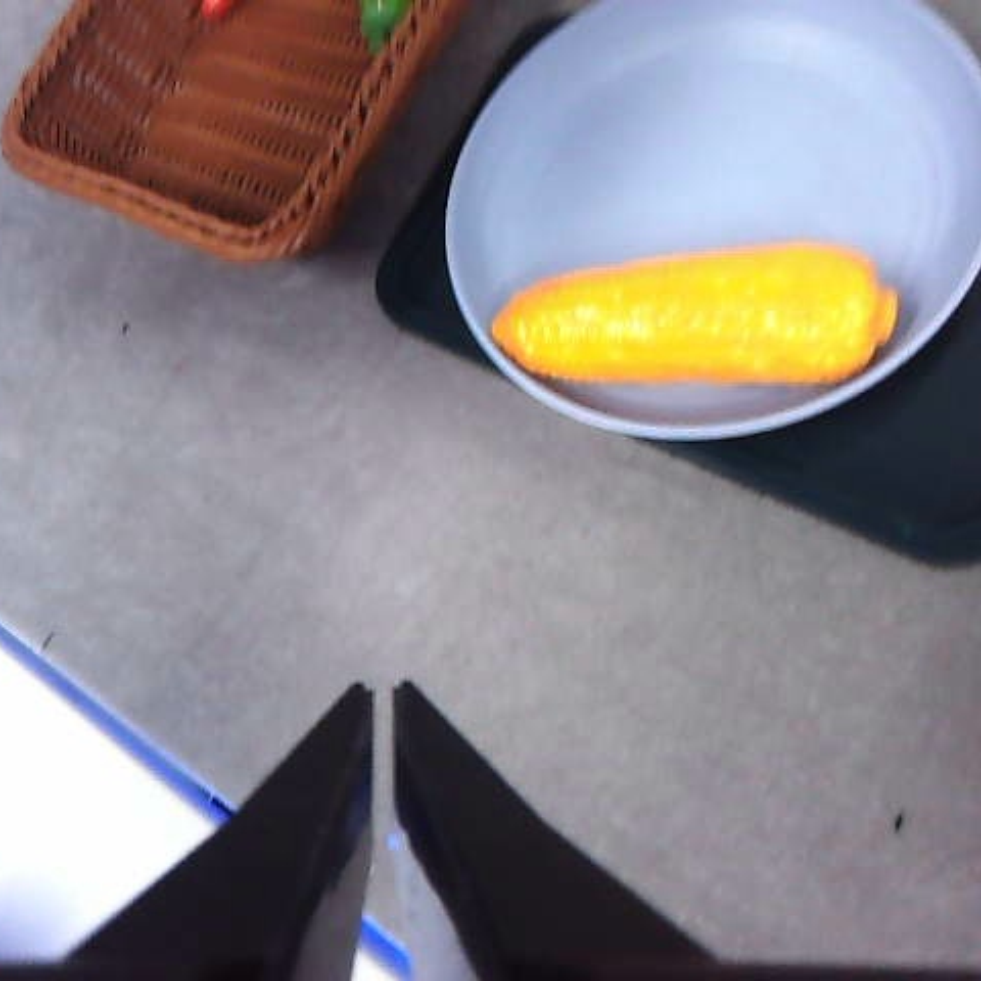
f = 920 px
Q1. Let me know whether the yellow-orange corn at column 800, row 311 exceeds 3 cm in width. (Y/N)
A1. Y

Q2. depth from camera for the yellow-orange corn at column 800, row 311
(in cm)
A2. Approximately 30.4 cm.

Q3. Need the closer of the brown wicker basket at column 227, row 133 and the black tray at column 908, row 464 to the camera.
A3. Should be the black tray.

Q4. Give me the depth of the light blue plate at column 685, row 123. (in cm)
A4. I'd estimate 38.7 cm.

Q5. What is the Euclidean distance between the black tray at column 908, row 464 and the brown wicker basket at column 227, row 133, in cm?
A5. It's about 33.9 cm.

